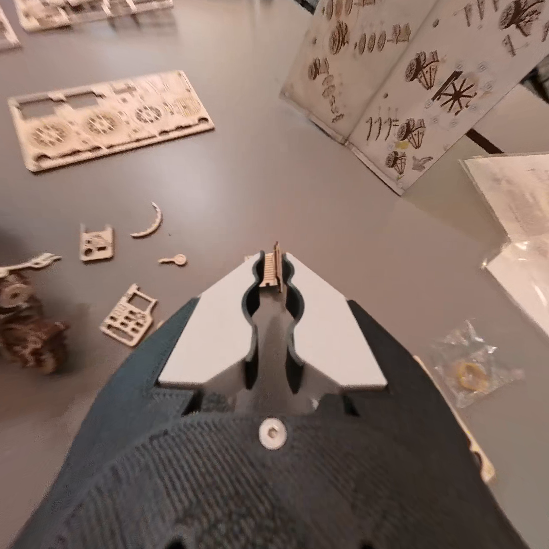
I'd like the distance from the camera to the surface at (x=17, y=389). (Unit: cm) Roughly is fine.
roughly 14 centimeters
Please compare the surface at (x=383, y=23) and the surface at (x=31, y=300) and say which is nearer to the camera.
the surface at (x=31, y=300)
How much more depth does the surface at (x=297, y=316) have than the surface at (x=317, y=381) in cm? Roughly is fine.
roughly 3 centimeters
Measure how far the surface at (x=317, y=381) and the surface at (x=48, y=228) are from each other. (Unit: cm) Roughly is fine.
roughly 23 centimeters
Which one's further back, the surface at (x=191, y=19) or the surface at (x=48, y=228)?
the surface at (x=191, y=19)
